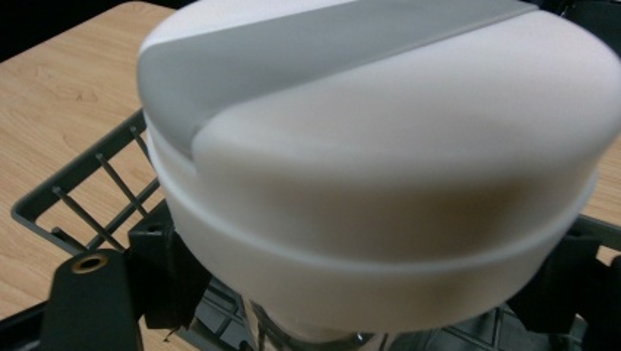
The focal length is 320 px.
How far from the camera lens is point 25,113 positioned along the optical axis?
309mm

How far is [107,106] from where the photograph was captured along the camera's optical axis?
0.314 metres

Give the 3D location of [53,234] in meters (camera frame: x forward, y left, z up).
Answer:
(0.109, 0.089, -0.021)

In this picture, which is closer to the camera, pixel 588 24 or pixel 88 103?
pixel 88 103

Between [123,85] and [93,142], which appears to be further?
[123,85]

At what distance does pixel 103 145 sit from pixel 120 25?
14.97 inches

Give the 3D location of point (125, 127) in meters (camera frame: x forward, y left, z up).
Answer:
(0.144, 0.084, 0.021)

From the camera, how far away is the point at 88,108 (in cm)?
31.2

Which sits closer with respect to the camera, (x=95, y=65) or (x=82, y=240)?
(x=82, y=240)

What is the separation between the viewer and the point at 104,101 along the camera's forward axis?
0.319 m

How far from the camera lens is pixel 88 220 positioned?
142mm

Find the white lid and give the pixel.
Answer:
[381, 182]

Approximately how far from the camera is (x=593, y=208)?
0.754ft

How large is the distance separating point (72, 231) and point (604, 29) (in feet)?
3.360

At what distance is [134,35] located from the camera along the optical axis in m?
0.406

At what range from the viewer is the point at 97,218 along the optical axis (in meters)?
0.231

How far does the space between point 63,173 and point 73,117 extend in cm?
22.7

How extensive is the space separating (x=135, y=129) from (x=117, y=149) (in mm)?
12
